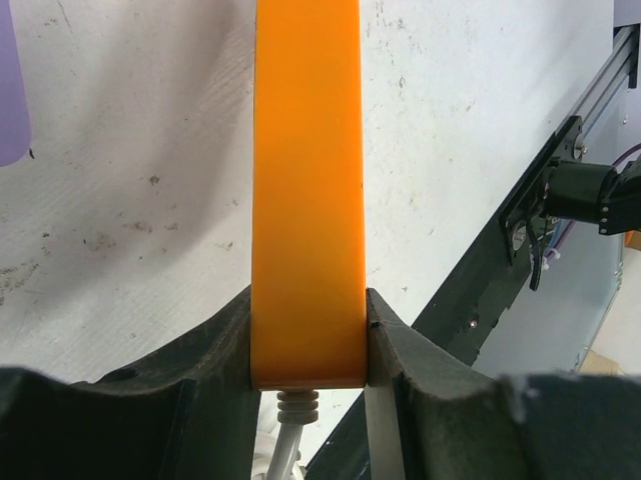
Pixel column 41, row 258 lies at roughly 6.4 in from the camera.
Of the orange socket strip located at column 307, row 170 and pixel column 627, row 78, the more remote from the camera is pixel column 627, row 78.
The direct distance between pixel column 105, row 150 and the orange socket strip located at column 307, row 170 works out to 3.7 in.
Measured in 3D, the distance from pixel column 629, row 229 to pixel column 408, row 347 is 16.6 in.
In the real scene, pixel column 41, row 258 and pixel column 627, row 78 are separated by 29.4 in, point to point.
